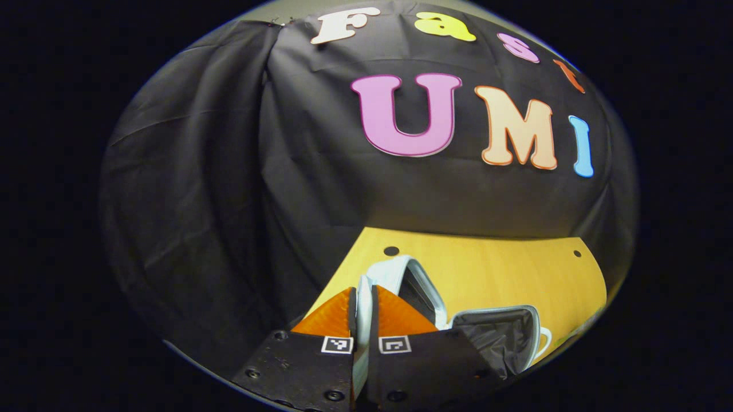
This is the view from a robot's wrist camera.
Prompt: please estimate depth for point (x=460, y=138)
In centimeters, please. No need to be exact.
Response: 46

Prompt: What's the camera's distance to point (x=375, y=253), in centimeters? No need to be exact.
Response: 60

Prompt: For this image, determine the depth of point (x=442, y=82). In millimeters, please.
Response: 371

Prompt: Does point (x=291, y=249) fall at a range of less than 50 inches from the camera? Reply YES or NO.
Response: YES

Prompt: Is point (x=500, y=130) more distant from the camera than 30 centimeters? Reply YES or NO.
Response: YES

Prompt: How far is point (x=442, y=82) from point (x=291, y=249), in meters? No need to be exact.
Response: 0.95

